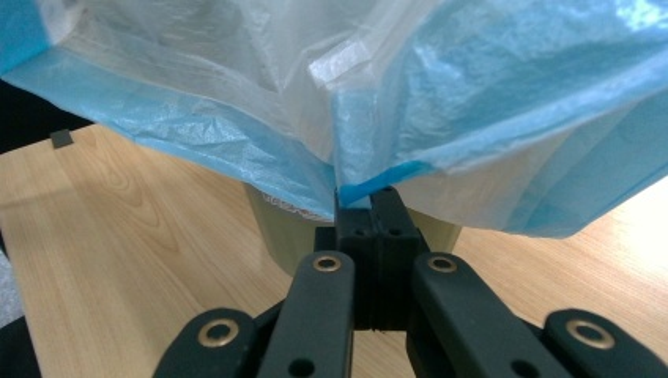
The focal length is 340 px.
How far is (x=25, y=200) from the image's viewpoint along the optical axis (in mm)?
332

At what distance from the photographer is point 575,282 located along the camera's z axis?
0.234 metres

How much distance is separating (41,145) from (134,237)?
25.3 centimetres

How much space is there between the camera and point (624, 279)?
23.5 centimetres

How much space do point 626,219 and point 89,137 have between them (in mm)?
576

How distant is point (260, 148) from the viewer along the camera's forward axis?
0.479ft

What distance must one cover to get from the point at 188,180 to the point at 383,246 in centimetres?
31.3

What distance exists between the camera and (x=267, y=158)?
14.5 cm

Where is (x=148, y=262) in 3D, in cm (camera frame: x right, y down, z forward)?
(-14.3, 5.7, 26.4)

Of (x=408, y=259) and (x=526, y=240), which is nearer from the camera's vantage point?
(x=408, y=259)

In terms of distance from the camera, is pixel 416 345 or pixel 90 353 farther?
pixel 90 353

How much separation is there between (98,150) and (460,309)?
1.520 ft

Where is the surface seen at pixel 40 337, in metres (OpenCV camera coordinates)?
(-0.187, 0.095, 0.218)

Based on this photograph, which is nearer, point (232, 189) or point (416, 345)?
point (416, 345)

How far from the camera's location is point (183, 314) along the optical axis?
0.227 m

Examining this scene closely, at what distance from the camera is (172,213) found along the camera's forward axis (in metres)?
0.308

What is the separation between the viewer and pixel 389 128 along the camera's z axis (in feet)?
0.340

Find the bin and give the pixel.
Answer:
(271, 229)
